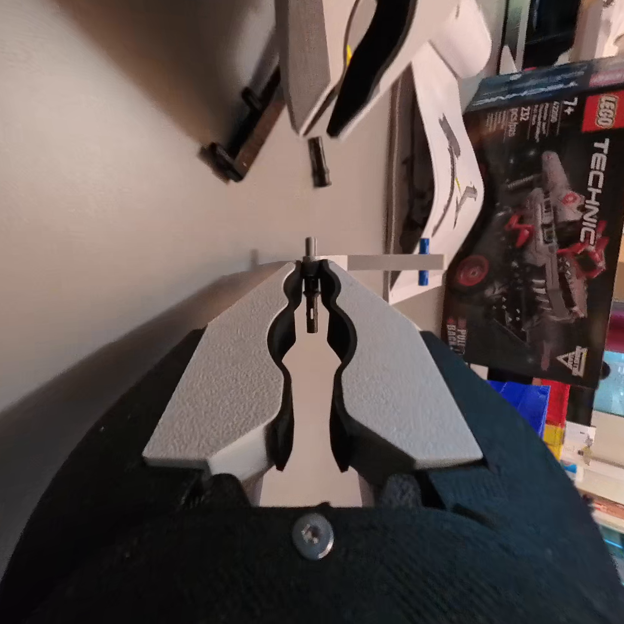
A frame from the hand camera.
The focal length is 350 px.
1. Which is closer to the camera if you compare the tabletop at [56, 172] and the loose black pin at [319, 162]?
the tabletop
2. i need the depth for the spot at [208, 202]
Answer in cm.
12.8 cm
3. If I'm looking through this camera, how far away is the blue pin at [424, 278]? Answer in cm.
18.1 cm
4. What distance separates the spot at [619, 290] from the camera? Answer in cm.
137.7 cm
